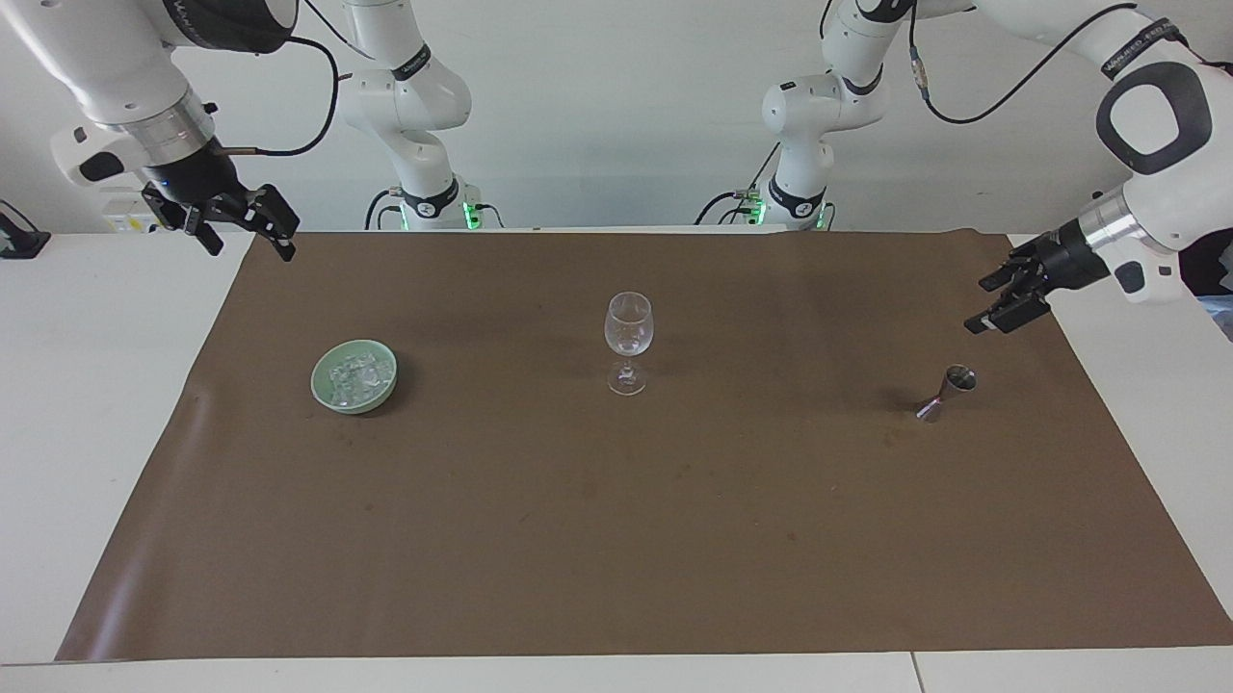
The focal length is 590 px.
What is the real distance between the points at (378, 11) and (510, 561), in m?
0.892
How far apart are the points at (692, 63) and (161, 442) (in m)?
1.464
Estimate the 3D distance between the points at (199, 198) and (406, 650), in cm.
59.8
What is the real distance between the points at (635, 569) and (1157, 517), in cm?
81.6
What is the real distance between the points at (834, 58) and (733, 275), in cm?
41.7
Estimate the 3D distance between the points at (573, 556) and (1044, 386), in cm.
87.4
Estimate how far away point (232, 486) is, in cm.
90.7
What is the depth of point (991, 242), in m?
1.249
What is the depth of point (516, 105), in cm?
167.9
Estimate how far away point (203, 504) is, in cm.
88.8
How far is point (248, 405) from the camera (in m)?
0.992
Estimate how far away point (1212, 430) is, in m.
1.009
